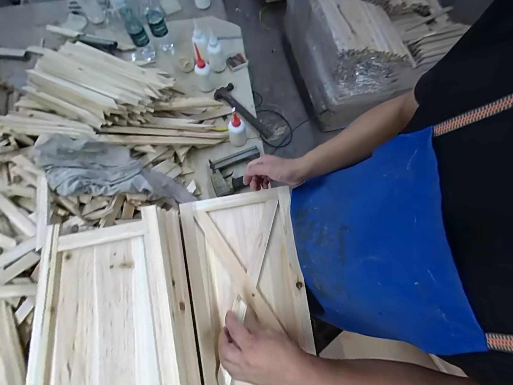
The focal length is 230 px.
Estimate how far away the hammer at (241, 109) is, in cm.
83.4
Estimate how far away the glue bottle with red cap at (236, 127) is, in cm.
74.0
